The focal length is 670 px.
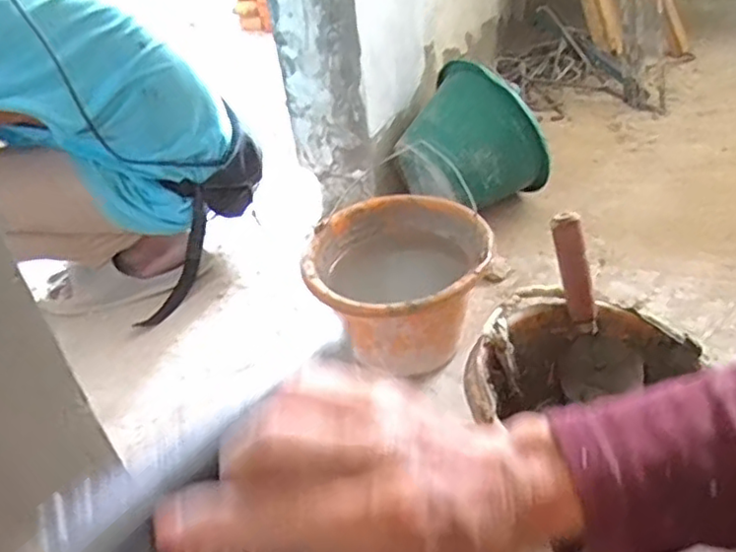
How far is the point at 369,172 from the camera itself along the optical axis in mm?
1112

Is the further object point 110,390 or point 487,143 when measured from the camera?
point 487,143

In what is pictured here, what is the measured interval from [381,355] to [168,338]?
0.353 m

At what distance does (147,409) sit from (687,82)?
4.533ft

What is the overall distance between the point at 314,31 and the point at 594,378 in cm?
63.5

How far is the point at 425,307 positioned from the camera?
2.548ft

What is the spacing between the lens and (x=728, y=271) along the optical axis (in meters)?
1.005

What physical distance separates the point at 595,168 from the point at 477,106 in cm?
36.7

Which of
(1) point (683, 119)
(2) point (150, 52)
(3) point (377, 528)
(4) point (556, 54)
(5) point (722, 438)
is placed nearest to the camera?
(3) point (377, 528)

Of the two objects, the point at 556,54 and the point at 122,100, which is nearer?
the point at 122,100

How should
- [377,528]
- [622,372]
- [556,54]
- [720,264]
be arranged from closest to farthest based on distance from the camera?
[377,528], [622,372], [720,264], [556,54]

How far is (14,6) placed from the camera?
0.782 meters

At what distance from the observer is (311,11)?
97.9cm

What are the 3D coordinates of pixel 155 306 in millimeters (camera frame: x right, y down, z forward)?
(-331, 47, 1064)

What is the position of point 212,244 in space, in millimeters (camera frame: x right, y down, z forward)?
(-271, -54, 1186)

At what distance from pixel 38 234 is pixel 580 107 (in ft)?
3.639

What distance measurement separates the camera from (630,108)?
1440 millimetres

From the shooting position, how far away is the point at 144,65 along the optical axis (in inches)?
34.99

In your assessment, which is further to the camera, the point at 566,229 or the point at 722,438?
the point at 566,229

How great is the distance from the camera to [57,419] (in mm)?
267

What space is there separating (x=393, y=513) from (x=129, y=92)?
79.7 cm

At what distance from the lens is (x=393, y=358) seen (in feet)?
2.838

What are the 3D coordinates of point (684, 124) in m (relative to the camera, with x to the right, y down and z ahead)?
(0.668, -0.320, 1.371)
